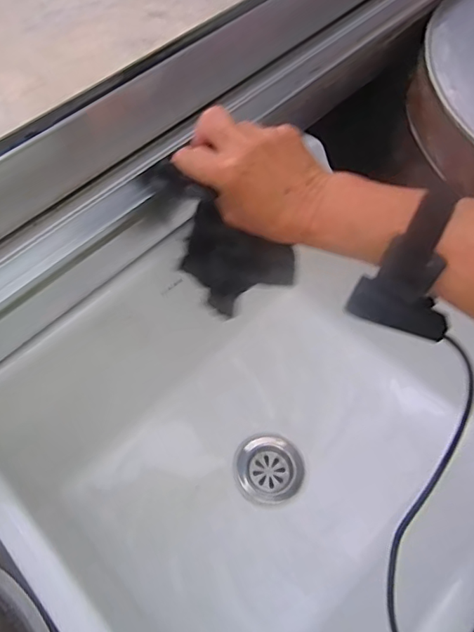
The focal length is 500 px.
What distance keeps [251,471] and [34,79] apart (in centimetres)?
152.1

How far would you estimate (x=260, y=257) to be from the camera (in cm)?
41.8

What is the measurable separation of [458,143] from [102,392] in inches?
18.31

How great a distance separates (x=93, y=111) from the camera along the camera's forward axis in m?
0.488

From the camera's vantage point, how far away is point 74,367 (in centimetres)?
53.2

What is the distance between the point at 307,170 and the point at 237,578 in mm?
479

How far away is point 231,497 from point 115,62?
1.542 meters

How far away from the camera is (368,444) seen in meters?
0.683

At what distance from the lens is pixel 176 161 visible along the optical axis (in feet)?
1.288

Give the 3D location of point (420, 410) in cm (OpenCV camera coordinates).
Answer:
(22.6, 11.7, 66.5)

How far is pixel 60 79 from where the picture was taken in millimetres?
1603

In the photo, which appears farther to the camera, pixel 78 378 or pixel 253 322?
pixel 253 322

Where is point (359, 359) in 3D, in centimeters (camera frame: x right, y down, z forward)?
(15.3, 5.5, 67.1)

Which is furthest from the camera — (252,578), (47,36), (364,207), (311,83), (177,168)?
(47,36)

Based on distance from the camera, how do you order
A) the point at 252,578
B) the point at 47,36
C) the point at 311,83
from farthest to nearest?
the point at 47,36, the point at 252,578, the point at 311,83

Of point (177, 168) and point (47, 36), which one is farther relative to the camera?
point (47, 36)

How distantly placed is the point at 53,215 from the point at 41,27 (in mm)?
1753

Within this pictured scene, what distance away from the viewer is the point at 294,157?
0.373m

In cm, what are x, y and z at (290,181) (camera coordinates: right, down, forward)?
(3.6, -9.9, 36.8)

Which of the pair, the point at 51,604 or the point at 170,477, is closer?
the point at 51,604

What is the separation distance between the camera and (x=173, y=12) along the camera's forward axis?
5.898ft

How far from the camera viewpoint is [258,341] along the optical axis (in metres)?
0.668

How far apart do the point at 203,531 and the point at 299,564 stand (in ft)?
0.404
